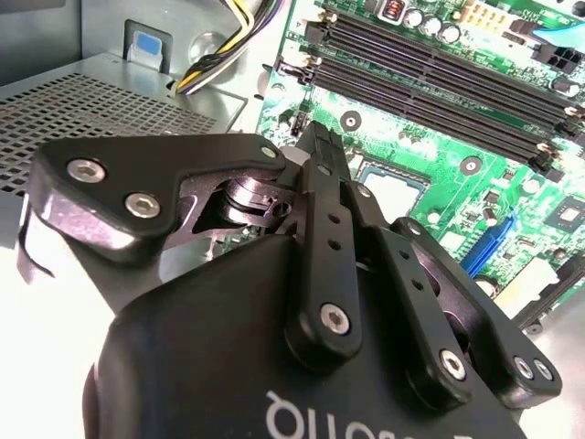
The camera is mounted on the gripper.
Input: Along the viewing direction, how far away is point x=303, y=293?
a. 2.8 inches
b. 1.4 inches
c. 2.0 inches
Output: a. 2.8 inches
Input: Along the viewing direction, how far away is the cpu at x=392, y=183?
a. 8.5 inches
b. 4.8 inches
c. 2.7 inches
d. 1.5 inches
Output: a. 8.5 inches
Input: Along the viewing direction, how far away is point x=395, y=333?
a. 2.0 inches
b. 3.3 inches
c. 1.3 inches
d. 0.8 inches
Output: b. 3.3 inches
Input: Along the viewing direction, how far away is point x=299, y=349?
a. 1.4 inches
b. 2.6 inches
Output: b. 2.6 inches
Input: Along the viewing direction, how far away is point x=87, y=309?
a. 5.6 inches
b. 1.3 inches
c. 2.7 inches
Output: c. 2.7 inches
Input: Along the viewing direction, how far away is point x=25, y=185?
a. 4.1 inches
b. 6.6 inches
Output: a. 4.1 inches
